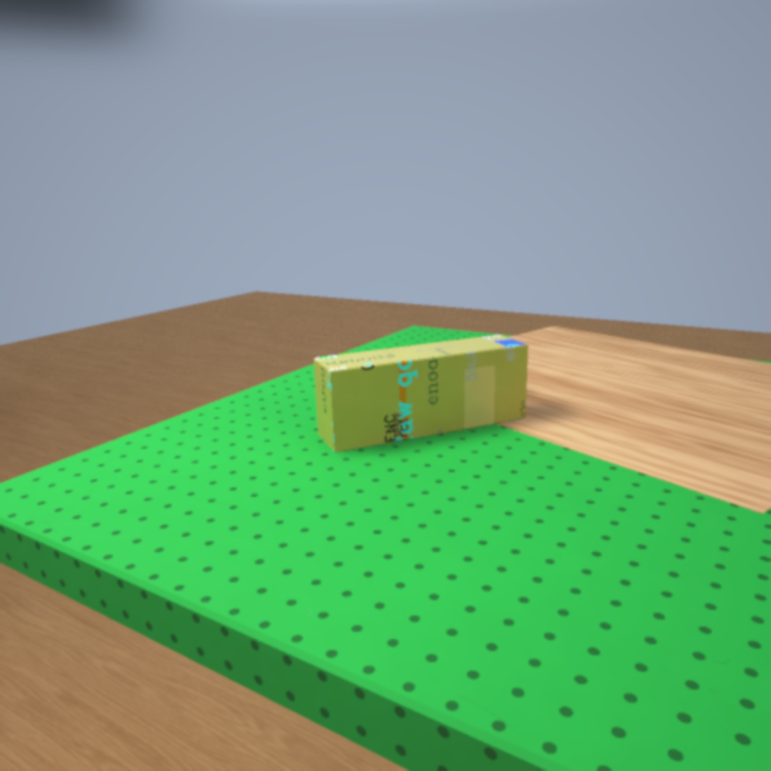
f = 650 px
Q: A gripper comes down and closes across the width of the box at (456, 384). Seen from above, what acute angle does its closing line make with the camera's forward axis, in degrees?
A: 22 deg
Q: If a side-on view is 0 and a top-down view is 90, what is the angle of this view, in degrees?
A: 17 deg
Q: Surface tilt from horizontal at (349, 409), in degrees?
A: 90 deg
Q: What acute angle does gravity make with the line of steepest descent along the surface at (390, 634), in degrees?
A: 90 deg
